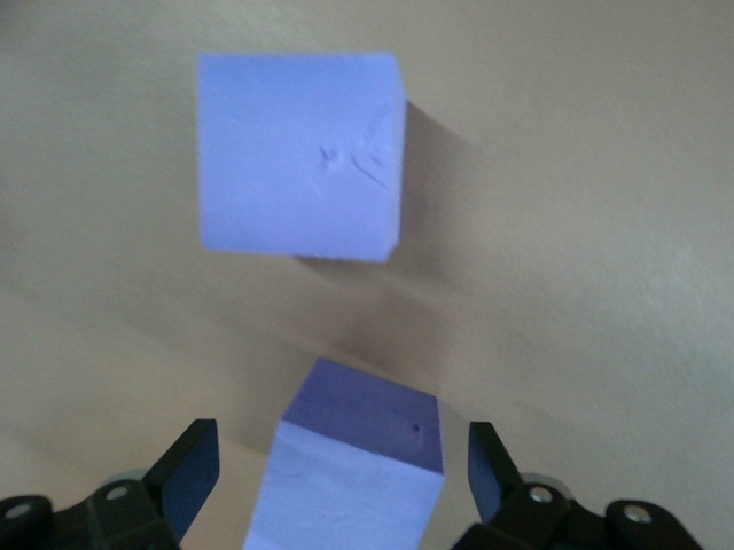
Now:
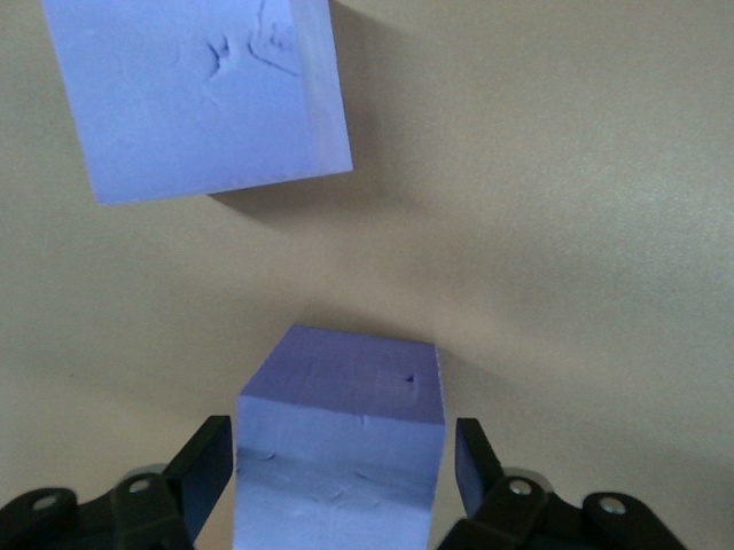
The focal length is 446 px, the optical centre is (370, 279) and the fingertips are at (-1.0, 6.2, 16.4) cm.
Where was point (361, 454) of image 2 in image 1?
[368, 485]
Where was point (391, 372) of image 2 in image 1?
[401, 419]
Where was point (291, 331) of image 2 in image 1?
[318, 364]
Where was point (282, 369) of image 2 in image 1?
[314, 401]
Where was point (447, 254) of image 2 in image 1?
[463, 323]
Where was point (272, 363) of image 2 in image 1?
[304, 394]
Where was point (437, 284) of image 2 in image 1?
[449, 346]
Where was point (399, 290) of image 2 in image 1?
[416, 346]
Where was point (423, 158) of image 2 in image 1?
[459, 244]
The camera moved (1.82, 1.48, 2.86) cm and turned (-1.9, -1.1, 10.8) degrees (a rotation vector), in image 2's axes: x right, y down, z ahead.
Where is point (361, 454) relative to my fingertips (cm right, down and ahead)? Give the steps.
Same point in image 1: (368, 485)
Lens distortion: small
Without the rotation = (368, 485) rotated by (1.9, 1.1, -10.8) degrees = (413, 464)
Shift in x = 413 - 361 = 52 px
Pixels from centre = 413 - 370 = 43 px
Depth = (focal length · move right - pixels from centre · move ahead) / shift = (446 · 1.82 - 43 · 2.86) / 52 = (811.72 - 122.98) / 52 = 688.74 / 52 = 13.2 cm
Right of the camera = (x - centre x) · depth / focal length = (361 - 370) · 13.2 / 446 = -0.3 cm
Down from the camera = (y - centre y) · depth / focal length = (454 - 279) · 13.2 / 446 = 5.2 cm
From the fingertips = (right, down, depth) - fingertips = (-0.3, 5.2, 13.2) - (-1.0, 6.2, 16.4) = (0.7, -1.0, -3.2) cm
Is that point where the fingertips would close? maybe
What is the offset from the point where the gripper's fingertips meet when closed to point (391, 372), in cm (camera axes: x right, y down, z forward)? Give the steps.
Same point in image 1: (401, 419)
Lens distortion: small
Without the rotation = (401, 419) rotated by (1.9, 1.1, -10.8) degrees = (433, 394)
Shift in x = 433 - 391 = 42 px
Pixels from centre = 433 - 370 = 63 px
Depth = (focal length · move right - pixels from centre · move ahead) / shift = (446 · 1.82 - 63 · 2.86) / 42 = (811.72 - 180.18) / 42 = 631.54 / 42 = 15.0 cm
Right of the camera = (x - centre x) · depth / focal length = (391 - 370) · 15.0 / 446 = 0.7 cm
Down from the camera = (y - centre y) · depth / focal length = (372 - 279) · 15.0 / 446 = 3.1 cm
From the fingertips = (right, down, depth) - fingertips = (0.7, 3.1, 15.0) - (-1.0, 6.2, 16.4) = (1.7, -3.1, -1.4) cm
Is that point where the fingertips would close? no
